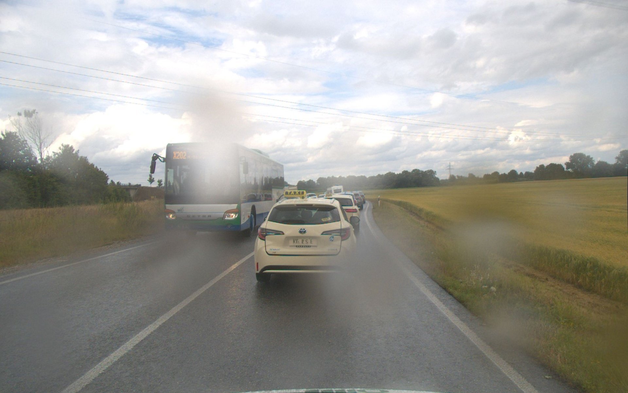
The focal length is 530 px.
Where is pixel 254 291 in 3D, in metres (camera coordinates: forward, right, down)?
(8.39, -1.02, 1.48)

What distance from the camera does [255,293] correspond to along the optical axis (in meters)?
8.31

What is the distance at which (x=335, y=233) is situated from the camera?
27.2 ft

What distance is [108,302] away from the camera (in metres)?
7.54

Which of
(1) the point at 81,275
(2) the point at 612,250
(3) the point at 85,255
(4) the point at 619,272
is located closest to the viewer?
(1) the point at 81,275

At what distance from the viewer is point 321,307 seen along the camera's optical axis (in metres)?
8.15

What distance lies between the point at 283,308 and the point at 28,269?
6.25m

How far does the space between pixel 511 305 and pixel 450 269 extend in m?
3.61

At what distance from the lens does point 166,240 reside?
58.3 feet

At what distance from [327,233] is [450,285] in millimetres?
2362

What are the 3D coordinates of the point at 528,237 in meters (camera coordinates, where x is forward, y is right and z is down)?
(18.94, 7.50, 1.52)

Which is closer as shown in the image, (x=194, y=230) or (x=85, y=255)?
(x=85, y=255)

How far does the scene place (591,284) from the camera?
1274cm

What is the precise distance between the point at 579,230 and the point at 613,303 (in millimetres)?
12086

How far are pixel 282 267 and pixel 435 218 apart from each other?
28198mm

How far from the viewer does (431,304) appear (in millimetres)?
7487

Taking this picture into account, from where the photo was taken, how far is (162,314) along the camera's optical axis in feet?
22.1

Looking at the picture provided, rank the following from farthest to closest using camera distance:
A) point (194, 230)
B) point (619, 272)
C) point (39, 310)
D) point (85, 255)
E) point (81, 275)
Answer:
point (194, 230) > point (85, 255) > point (619, 272) > point (81, 275) > point (39, 310)

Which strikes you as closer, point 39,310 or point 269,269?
point 39,310

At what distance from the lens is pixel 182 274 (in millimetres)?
10153

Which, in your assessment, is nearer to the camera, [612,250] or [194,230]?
[612,250]

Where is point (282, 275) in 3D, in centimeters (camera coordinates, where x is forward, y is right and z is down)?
(823, -57, 121)

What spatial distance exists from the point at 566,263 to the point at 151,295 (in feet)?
36.4
